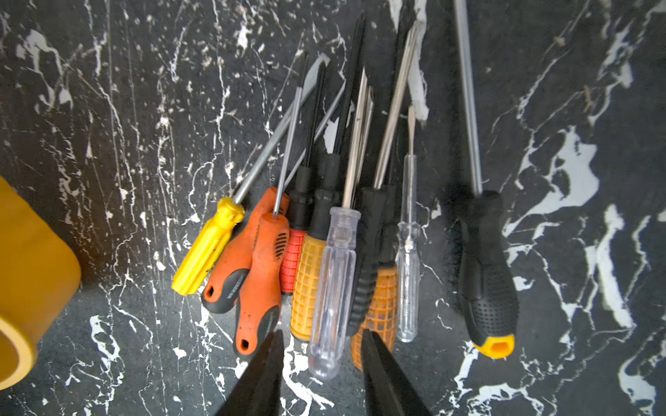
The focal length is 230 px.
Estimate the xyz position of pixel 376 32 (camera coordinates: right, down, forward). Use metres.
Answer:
(0.027, -0.085, 0.118)

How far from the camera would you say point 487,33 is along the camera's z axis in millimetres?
112

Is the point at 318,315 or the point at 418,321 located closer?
the point at 318,315

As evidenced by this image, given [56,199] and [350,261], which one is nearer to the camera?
[350,261]

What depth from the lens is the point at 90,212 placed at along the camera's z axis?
6.70 inches

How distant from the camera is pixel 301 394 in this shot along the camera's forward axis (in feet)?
0.613

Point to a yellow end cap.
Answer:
[497,347]

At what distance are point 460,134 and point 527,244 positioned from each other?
0.237ft

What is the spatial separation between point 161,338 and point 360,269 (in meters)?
0.184

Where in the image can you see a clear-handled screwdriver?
(335, 280)

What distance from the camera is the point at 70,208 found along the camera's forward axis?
0.563ft

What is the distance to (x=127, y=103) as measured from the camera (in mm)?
145

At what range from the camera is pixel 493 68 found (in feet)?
0.377

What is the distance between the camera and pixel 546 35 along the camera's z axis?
4.28 inches

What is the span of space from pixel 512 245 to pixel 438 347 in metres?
0.079

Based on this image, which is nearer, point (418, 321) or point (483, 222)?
point (483, 222)

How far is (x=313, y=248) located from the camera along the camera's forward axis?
12.2 cm

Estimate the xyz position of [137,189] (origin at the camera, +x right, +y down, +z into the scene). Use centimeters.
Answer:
(-12.8, -1.4, 16.0)

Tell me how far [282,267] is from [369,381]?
73mm
